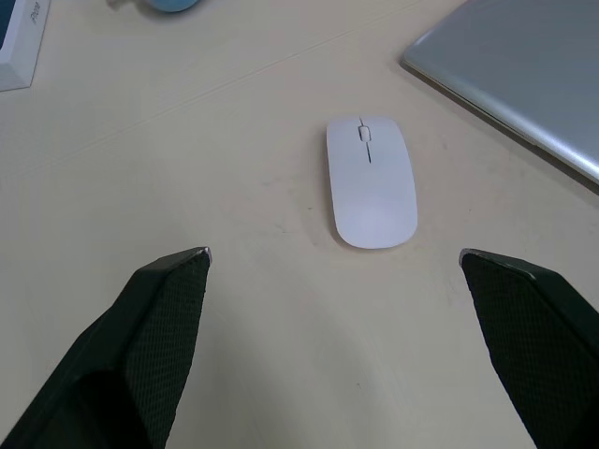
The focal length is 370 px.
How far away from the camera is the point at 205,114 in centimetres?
31.6

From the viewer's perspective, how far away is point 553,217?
0.24m

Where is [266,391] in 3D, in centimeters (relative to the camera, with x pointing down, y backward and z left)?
(9.1, -19.8, 1.8)

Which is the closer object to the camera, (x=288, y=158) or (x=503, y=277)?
(x=503, y=277)

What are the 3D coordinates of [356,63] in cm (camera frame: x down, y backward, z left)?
(-14.5, -33.3, -5.1)

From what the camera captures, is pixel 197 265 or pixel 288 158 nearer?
pixel 197 265

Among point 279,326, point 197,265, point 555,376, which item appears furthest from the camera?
point 279,326

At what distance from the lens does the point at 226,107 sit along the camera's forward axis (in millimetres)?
318

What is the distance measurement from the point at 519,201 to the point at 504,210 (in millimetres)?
14

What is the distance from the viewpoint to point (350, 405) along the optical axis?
19.6cm

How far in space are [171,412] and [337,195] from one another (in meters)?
0.20

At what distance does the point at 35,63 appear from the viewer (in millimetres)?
353

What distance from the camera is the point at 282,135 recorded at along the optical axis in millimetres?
297

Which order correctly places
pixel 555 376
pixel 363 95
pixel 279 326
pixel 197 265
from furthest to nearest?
1. pixel 363 95
2. pixel 279 326
3. pixel 197 265
4. pixel 555 376

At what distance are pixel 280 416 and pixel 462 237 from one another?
0.16m

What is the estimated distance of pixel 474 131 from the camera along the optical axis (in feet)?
0.94

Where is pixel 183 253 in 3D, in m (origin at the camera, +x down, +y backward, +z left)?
(0.008, -0.098, 0.031)

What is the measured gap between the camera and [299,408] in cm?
19.5

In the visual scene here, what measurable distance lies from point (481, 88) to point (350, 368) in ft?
0.78

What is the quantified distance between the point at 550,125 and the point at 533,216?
2.96 inches

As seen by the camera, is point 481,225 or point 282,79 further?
point 282,79

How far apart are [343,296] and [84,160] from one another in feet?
0.79

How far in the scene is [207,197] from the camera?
0.27m
